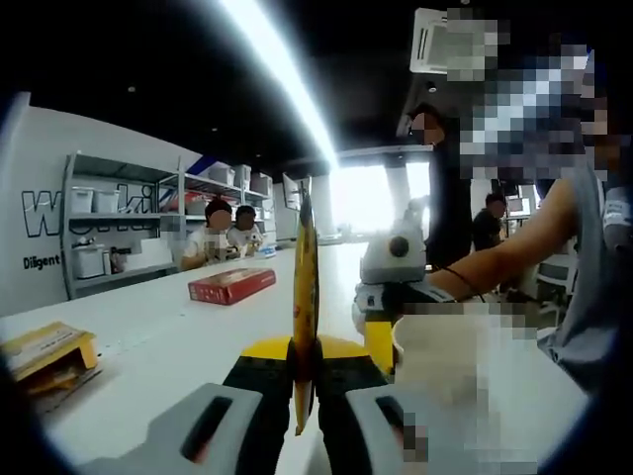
How far from the camera would you say the coffee pouch at pixel (305, 297) is?

The coffee pouch at pixel (305, 297) sits about 0.3 ft away.

Estimate depth: the white table at pixel (158, 346).

That's 0.8 ft.

From where this photo was taken, how far away is the point at (306, 328)?

It's about 0.3 ft away.

Along the viewing direction, how far away is the point at (220, 173)?

The point at (220, 173) sits about 11.6 ft away.

What's the camera depth reading for the point at (341, 62)?

That's 6.2 ft.

